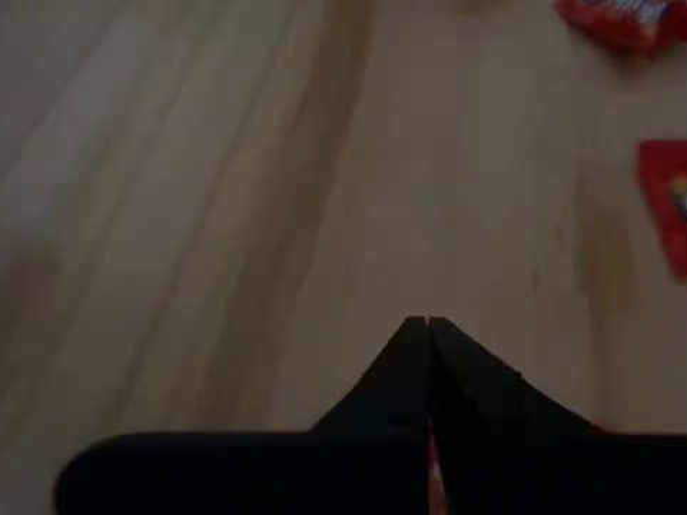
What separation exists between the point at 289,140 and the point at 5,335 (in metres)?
0.135

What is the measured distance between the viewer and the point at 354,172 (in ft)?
0.694

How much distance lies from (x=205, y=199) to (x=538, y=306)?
146mm

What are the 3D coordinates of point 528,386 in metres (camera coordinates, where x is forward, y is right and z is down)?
(0.069, 0.029, 0.020)

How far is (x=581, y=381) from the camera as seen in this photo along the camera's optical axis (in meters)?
0.160

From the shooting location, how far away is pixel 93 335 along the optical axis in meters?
0.179

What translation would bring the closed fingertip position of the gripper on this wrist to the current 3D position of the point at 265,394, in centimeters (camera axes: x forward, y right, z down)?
(5.7, -4.8, 2.7)

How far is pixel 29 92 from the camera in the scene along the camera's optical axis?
245 mm

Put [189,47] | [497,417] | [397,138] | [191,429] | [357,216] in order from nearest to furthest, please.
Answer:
[497,417] → [191,429] → [357,216] → [397,138] → [189,47]

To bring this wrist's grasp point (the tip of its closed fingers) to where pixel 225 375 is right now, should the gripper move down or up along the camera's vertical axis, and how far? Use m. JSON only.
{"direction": "down", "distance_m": 0.022}

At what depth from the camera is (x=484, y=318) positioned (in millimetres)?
174

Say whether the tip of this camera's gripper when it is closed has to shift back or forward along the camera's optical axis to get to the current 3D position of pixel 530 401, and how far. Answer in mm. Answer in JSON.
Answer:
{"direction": "back", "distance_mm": 43}

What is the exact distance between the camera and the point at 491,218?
7.73 inches

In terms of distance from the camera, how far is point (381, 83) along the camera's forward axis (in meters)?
0.240

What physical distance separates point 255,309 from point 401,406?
0.407 feet

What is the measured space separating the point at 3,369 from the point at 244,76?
166 millimetres

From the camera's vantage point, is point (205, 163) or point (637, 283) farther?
point (205, 163)

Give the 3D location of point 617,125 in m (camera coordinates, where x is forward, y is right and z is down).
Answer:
(0.220, 0.138, -0.067)

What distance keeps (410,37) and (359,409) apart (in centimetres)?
24.5

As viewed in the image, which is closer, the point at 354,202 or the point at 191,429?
the point at 191,429

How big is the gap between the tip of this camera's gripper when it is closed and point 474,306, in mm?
75

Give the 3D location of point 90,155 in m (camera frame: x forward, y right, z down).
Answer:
(0.222, -0.114, -0.046)

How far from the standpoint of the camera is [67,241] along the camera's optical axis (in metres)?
0.200

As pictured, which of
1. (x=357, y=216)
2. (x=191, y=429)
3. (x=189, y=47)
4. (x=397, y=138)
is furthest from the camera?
(x=189, y=47)

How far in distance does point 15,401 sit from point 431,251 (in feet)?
0.518

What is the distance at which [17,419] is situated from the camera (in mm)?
165

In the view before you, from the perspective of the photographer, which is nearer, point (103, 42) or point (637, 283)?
point (637, 283)
